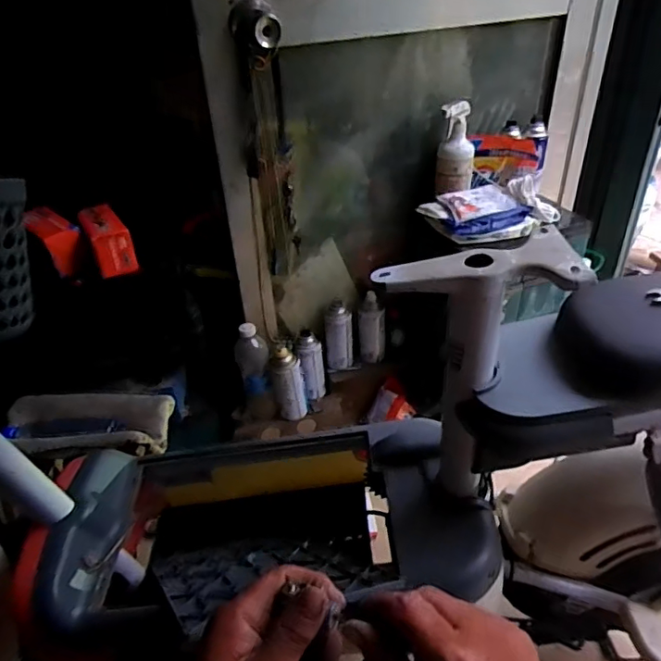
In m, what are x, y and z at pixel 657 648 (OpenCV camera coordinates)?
(0.383, 0.372, 0.626)

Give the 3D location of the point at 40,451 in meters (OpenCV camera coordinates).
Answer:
(-0.431, 0.180, 0.815)

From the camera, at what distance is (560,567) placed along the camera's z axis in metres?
0.679

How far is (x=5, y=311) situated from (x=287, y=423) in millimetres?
621

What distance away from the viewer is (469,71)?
3.497 ft

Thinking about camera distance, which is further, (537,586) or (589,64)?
(589,64)

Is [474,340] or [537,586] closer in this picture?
[474,340]

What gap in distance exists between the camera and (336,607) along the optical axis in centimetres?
36.1

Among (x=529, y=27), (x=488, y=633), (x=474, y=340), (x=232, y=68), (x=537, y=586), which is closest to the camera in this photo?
(x=488, y=633)

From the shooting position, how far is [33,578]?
632 millimetres

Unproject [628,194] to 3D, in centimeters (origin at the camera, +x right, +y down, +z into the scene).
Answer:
(72.5, -32.9, 131.6)

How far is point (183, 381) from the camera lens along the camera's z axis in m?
1.161

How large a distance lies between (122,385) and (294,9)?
2.353 feet

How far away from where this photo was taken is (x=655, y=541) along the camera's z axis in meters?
0.641

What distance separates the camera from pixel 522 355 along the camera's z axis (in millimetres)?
577

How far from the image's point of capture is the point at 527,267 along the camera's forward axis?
1.563ft

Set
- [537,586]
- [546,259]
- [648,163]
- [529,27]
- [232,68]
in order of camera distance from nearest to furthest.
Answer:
[546,259], [537,586], [232,68], [529,27], [648,163]

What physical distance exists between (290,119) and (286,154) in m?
0.057

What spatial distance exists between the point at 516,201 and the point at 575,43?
13.97 inches

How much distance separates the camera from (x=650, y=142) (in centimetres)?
124.4

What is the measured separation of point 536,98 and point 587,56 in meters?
0.147

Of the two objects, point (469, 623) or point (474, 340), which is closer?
point (469, 623)

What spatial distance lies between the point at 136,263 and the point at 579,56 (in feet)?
3.160
